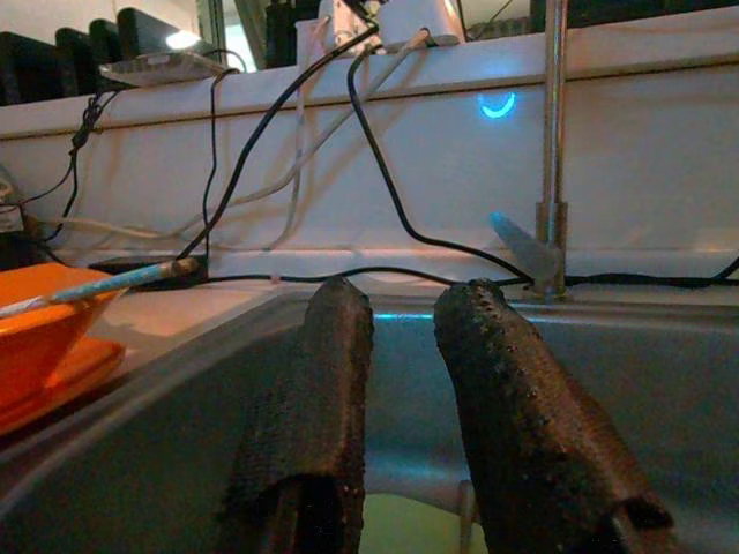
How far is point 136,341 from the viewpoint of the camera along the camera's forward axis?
370mm

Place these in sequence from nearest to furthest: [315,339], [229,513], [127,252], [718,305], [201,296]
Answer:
[229,513] → [315,339] → [718,305] → [201,296] → [127,252]

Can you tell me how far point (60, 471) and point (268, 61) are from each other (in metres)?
0.481

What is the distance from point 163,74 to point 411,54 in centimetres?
27.1

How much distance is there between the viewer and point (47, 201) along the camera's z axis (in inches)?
25.26

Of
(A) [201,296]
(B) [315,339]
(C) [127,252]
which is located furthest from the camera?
(C) [127,252]

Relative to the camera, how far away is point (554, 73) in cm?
38.3

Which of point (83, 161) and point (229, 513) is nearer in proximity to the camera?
point (229, 513)

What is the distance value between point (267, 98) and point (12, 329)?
14.00 inches

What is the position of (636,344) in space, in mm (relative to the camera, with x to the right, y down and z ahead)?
(209, 56, 362)

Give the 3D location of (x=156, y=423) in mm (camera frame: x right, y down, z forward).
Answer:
(-129, 90, 277)

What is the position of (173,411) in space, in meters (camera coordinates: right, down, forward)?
(-0.124, 0.087, 0.291)

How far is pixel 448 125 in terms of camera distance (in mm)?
460

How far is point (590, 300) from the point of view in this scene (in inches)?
16.00

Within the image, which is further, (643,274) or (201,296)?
(201,296)

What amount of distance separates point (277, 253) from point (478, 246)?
0.764 feet

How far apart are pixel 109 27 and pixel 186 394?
572 millimetres

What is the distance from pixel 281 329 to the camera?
1.322ft

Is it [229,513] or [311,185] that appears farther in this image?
[311,185]

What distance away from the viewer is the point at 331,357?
0.233ft

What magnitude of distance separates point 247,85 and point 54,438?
0.392m

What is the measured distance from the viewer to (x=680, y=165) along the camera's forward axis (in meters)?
0.412

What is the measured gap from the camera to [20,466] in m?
0.207
